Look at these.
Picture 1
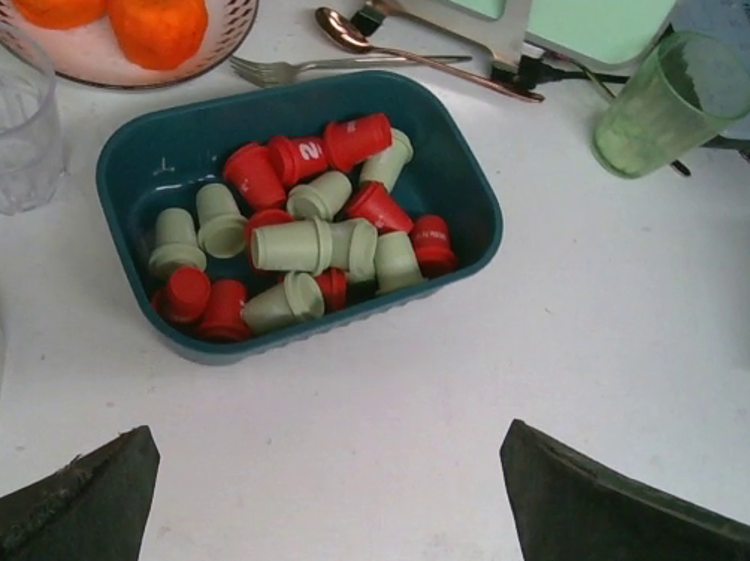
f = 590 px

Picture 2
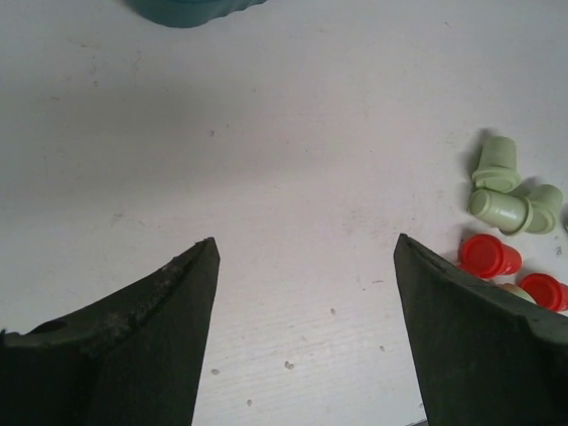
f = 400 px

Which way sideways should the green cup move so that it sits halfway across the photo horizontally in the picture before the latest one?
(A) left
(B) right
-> (A) left
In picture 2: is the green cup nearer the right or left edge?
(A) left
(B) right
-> (B) right
